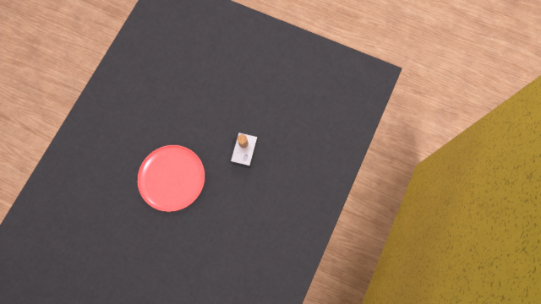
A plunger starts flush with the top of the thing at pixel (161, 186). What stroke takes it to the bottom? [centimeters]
0.9 centimeters
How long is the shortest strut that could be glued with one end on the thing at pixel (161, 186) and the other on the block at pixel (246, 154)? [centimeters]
6.7 centimeters
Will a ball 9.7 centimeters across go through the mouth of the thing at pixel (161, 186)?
yes
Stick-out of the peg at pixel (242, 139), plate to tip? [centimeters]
3.7 centimeters
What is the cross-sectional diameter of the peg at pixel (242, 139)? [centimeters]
2.2 centimeters
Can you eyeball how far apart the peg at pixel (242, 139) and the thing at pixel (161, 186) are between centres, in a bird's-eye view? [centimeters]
18.6 centimeters
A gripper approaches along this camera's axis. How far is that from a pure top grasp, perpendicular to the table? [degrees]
15°
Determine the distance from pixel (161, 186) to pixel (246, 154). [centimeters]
21.3 centimeters
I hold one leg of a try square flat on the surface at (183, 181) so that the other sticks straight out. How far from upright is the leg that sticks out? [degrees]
0°
